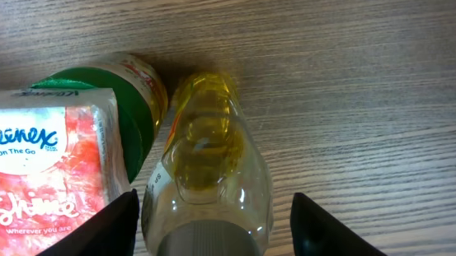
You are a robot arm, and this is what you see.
Moving the green-lidded jar seen at (120, 73) toward the yellow bottle seen at (209, 191): is that a move to the left or to the right in this view?
Options: left | right
Answer: right
would the green-lidded jar seen at (120, 73) travel farther from the camera or closer to it on its way to the yellow bottle seen at (209, 191)?
Options: closer | farther
Answer: closer
Up or down: which image direction moves the gripper away from the green-lidded jar seen at (120, 73)?
Options: up | down
Answer: down
Up or down in the image: which way must the yellow bottle seen at (209, 191) move to reach the green-lidded jar seen at (120, 73)?
Options: up | down
Answer: up
